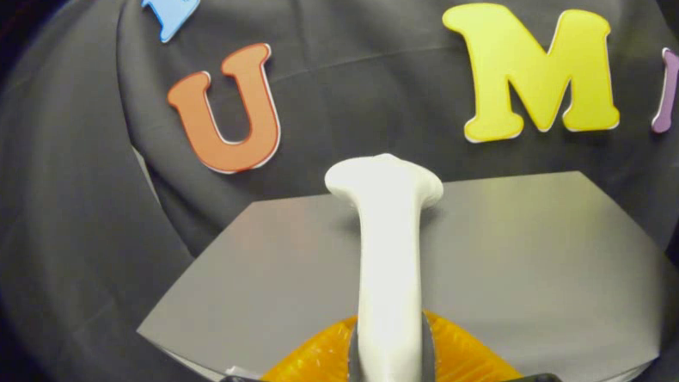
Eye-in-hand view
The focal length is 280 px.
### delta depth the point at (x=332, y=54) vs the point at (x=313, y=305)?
roughly 24.2cm

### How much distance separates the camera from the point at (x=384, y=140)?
roughly 50.9cm

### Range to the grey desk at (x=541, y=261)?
roughly 17.4cm

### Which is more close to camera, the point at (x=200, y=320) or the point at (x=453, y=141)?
the point at (x=200, y=320)

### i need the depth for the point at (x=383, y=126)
roughly 49.7cm

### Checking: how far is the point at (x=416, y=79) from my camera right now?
roughly 44.3cm

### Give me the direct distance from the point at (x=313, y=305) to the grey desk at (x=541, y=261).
roughly 19.2cm

